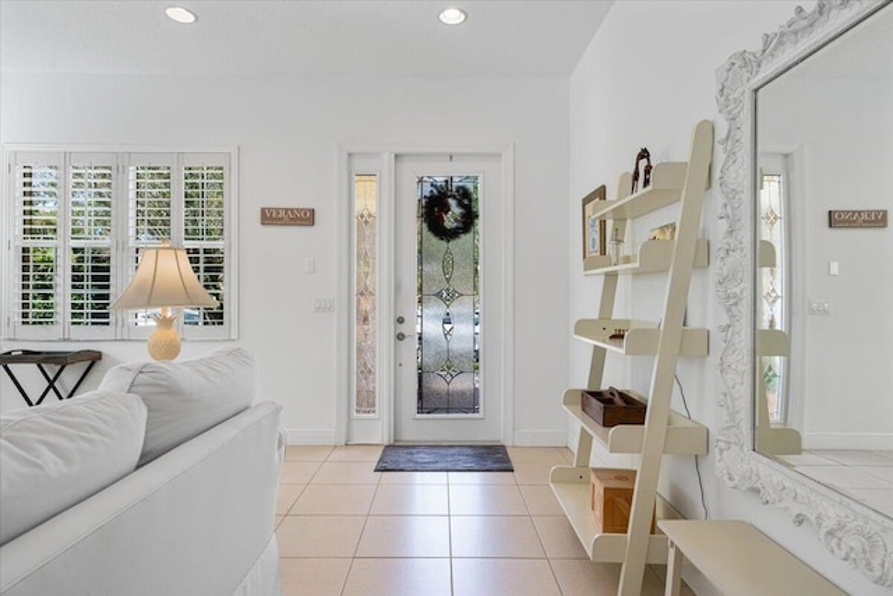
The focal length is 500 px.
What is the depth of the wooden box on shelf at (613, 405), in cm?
211.1
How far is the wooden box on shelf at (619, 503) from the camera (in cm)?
197.0
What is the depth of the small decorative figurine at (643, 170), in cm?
219.9
